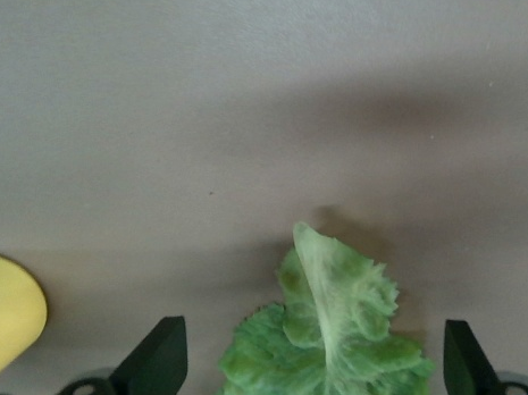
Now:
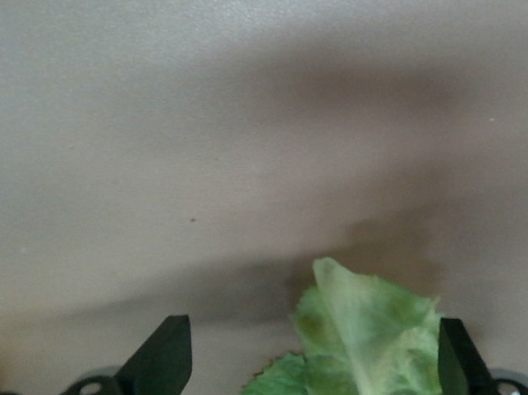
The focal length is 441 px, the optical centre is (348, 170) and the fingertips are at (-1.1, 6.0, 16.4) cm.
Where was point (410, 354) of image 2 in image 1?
[361, 306]
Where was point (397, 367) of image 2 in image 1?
[350, 314]
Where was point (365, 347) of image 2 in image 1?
[326, 293]
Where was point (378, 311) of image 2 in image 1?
[336, 265]
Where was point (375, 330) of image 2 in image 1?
[333, 280]
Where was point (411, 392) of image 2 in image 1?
[361, 337]
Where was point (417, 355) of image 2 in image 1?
[366, 308]
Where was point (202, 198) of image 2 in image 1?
[219, 177]
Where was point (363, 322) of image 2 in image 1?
[325, 273]
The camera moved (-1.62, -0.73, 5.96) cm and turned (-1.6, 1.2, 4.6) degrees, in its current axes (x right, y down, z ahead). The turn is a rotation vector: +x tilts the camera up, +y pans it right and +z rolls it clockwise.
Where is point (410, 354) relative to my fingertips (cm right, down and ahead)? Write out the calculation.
Same point in image 1: (361, 306)
Lens distortion: small
Without the rotation = (361, 306) rotated by (1.6, -1.2, -4.6) degrees = (362, 291)
Disparity in y = 291 - 354 = -63 px
Pixels from centre = 291 - 170 = 121 px
Depth = (focal length * move down - pixels from centre * move ahead) / disparity = (441 * (-0.73) - 121 * 5.96) / (-63) = (-321.93 - 721.16) / (-63) = -1043.09 / (-63) = 16.6 cm
Right of the camera = (x - centre x) * depth / focal length = (410 - 348) * 16.6 / 441 = 2.3 cm
Down from the camera = (y - centre y) * depth / focal length = (354 - 170) * 16.6 / 441 = 6.9 cm
Offset = (right, down, depth) - fingertips = (2.3, 6.9, 16.6) - (-1.1, 6.0, 16.4) = (3.4, 0.9, 0.2) cm
Between the fingers? maybe
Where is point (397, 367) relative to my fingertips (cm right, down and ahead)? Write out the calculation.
Same point in image 1: (350, 314)
Lens distortion: small
Without the rotation = (350, 314) rotated by (1.6, -1.2, -4.6) degrees = (352, 300)
Disparity in y = 300 - 367 = -67 px
Pixels from centre = 300 - 170 = 130 px
Depth = (focal length * move down - pixels from centre * move ahead) / disparity = (441 * (-0.73) - 130 * 5.96) / (-67) = (-321.93 - 774.8) / (-67) = -1096.73 / (-67) = 16.4 cm
Right of the camera = (x - centre x) * depth / focal length = (397 - 348) * 16.4 / 441 = 1.8 cm
Down from the camera = (y - centre y) * depth / focal length = (367 - 170) * 16.4 / 441 = 7.3 cm
Offset = (right, down, depth) - fingertips = (1.8, 7.3, 16.4) - (-1.1, 6.0, 16.4) = (2.9, 1.3, 0.0) cm
Between the fingers? maybe
